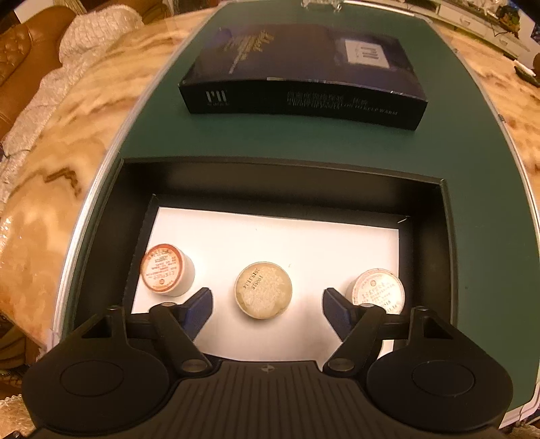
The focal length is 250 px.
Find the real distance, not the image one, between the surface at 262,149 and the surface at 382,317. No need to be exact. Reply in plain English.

Around 0.20 m, point to point.

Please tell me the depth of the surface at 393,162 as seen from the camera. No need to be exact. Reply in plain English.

About 0.22 m from the camera.

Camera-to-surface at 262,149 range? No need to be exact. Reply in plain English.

Roughly 0.24 m.

